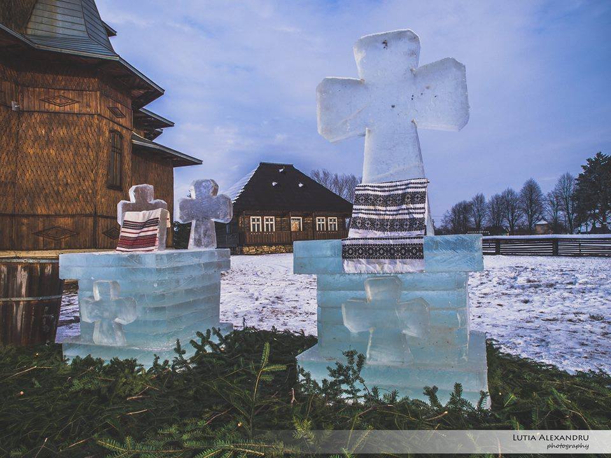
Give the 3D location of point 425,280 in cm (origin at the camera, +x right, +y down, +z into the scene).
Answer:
(77, 33, 226)

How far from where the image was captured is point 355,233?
2615 millimetres

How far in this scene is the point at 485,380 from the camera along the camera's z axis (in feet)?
6.85

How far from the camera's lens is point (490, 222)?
53.5 meters

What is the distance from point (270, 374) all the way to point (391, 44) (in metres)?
2.72

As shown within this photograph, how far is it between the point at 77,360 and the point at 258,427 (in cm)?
209

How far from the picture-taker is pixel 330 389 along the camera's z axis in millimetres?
2160

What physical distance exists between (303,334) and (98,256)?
7.15ft

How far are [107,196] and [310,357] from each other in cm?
875

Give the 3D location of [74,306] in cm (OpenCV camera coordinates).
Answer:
(-458, 153, 699)

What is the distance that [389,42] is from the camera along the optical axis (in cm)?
287

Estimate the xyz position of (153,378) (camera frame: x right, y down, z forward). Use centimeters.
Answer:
(-114, 112, 264)

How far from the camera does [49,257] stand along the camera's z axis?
13.4 ft

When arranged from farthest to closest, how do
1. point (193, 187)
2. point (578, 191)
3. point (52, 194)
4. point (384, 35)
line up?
1. point (578, 191)
2. point (52, 194)
3. point (193, 187)
4. point (384, 35)

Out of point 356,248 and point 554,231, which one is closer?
point 356,248

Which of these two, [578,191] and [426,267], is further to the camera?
[578,191]

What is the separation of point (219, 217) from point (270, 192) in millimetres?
21536

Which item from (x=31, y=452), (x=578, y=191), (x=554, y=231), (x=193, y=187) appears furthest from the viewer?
(x=554, y=231)

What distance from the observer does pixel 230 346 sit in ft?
10.8

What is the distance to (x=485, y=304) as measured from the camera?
7.04 metres

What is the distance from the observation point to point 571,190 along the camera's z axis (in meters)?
47.5

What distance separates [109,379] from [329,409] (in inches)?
65.5
